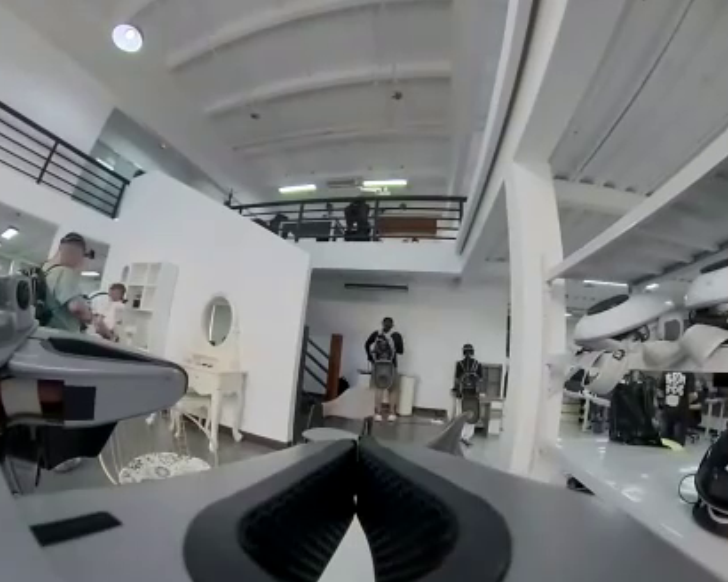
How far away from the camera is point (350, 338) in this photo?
4.70 metres

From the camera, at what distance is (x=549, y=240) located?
4.332 feet

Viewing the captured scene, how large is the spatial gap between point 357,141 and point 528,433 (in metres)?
6.35

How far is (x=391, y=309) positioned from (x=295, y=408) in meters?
2.65

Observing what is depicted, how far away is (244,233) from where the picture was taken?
2.91 m

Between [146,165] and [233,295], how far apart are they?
173.57 inches

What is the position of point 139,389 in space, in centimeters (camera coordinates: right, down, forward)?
(-11.1, 4.7, 10.3)

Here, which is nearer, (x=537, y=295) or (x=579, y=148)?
(x=537, y=295)

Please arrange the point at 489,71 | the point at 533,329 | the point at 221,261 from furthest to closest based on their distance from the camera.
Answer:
the point at 489,71, the point at 221,261, the point at 533,329

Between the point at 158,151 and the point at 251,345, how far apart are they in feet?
17.12

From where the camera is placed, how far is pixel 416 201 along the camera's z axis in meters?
4.35

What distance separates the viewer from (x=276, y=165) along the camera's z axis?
6.76 m

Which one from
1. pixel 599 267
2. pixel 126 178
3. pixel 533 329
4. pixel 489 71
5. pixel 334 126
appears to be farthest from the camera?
pixel 334 126

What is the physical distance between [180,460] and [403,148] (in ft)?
21.91

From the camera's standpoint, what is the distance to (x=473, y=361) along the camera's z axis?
13.617 ft

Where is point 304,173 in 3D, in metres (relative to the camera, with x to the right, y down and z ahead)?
(-1.626, -3.275, 6.995)

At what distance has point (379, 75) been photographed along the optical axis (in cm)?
417.8

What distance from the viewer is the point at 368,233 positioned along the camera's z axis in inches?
177.44

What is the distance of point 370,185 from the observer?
6906 millimetres

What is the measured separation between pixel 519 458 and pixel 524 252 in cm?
109.2

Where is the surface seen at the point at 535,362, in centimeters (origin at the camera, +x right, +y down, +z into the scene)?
(88.1, 36.0, 120.9)

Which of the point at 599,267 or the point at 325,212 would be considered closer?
the point at 599,267
